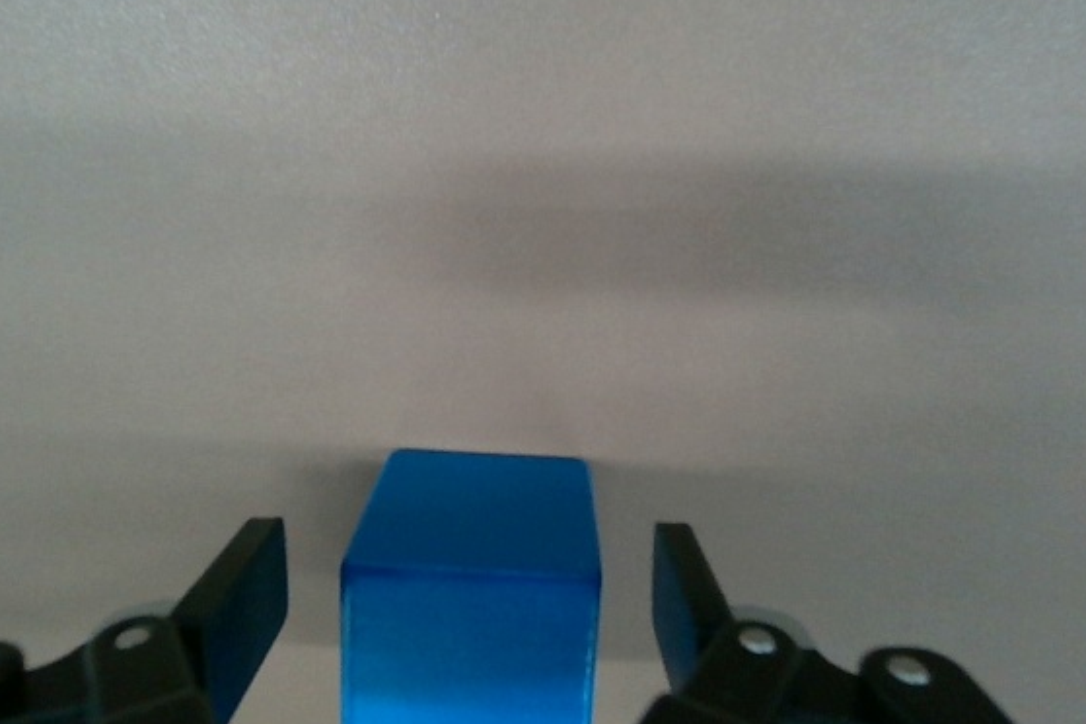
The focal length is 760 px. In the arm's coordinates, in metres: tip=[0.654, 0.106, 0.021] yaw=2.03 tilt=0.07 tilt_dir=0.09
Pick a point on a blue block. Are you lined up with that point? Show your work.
Blue block: at (468, 596)
Spot straight below the gripper: (476, 551)
Gap right in the image ≈ 0.000 m
Gap up in the image ≈ 0.005 m (measured in the arm's xy plane; from this camera angle, the point appears below the landing spot)
Image right, in the arm's axes = (cos(yaw), sin(yaw)) = (cos(2.03), sin(2.03)) = (-0.443, 0.896)
Image up, in the arm's axes = (-sin(yaw), cos(yaw)) = (-0.896, -0.443)
Move = gap right × image right + gap up × image up = 0.000 × (-0.443, 0.896) + 0.005 × (-0.896, -0.443) = (-0.004, -0.002) m
Target = tip + move = (0.654, 0.106) + (-0.004, -0.002) = (0.650, 0.104) m
Length of the move = √((-0.004)² + (-0.002)²) = 0.004 m
Lined up (within 0.02 m)? 0.004 < 0.02, so yes
